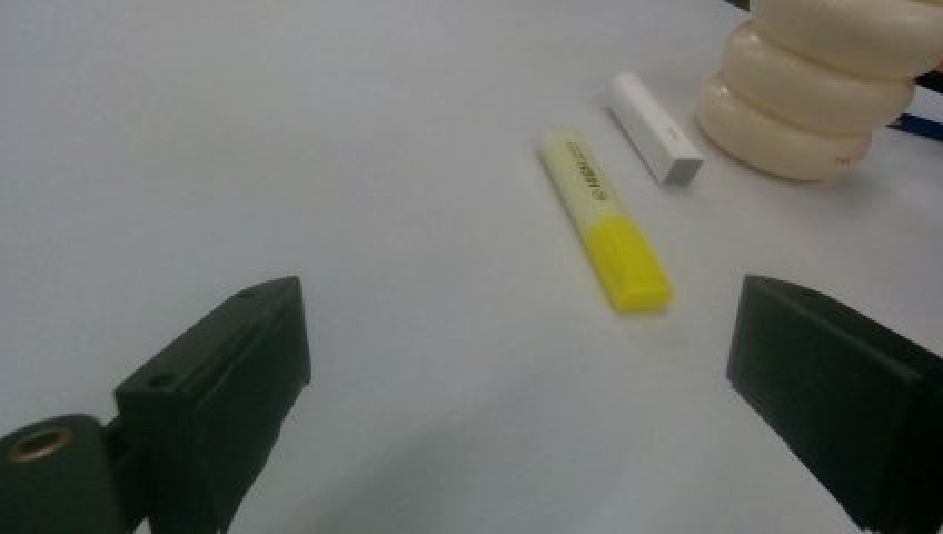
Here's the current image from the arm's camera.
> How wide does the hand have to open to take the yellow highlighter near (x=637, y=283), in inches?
0.8in
